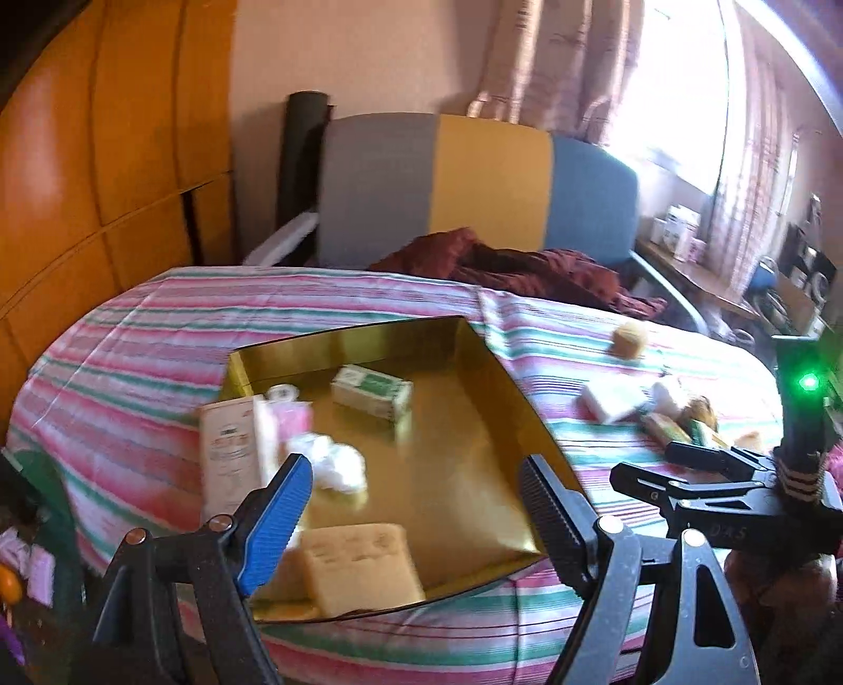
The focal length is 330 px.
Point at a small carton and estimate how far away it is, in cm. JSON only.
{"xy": [375, 393], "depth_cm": 30.6}
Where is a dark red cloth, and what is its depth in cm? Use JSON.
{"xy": [569, 276], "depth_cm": 63.0}
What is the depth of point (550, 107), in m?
0.815
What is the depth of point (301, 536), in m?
0.167
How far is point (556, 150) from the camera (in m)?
0.816
